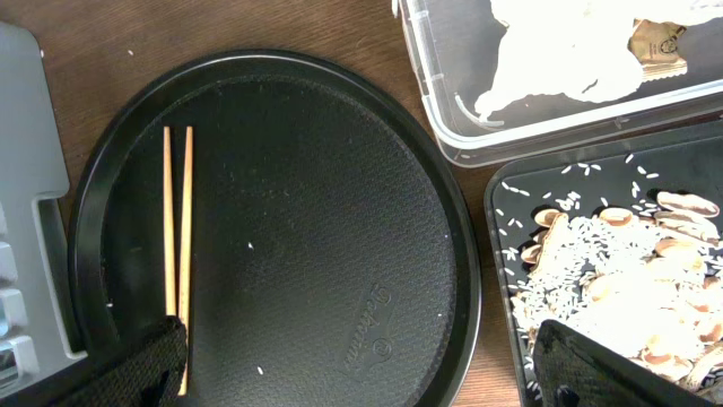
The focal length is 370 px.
Q: how far in front of the tool tip is the shallow black tray at (x=334, y=310), along the approach
I need it in mm. Number only.
A: 160
Q: left or right to line up w/ the shallow black tray at (x=334, y=310)?
A: left
